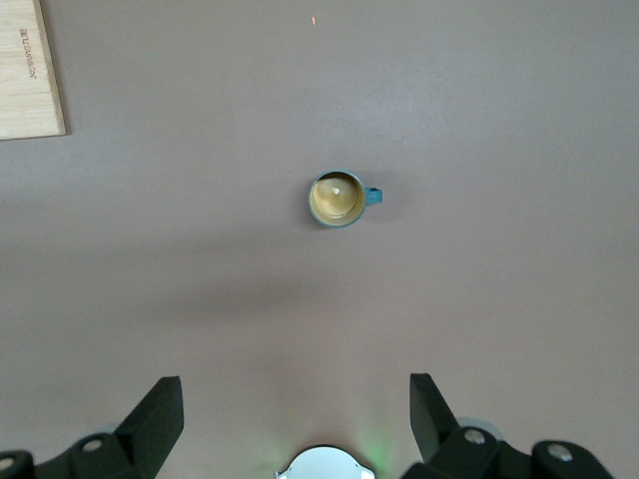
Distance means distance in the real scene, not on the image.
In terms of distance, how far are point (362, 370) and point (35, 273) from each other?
1.987 ft

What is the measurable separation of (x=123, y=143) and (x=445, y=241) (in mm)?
554

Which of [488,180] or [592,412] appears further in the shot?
[592,412]

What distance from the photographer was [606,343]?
67.2 cm

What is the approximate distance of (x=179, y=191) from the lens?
638 mm

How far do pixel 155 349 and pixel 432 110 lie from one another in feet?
2.07

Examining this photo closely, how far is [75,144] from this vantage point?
2.058 feet

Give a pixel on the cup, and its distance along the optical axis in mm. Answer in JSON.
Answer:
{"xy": [339, 197], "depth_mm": 627}

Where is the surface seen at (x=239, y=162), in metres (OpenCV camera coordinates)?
(-0.134, -0.128, 0.626)

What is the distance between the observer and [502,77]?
23.18 inches

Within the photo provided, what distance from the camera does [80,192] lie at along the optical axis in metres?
0.64

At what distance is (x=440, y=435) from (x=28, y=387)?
0.87 m

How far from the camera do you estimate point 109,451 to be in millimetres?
102

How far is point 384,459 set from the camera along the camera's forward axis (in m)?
0.73

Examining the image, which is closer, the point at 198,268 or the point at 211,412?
the point at 198,268

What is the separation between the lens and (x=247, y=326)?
0.68 meters

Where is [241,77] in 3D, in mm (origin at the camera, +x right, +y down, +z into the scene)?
(-126, -255, 600)
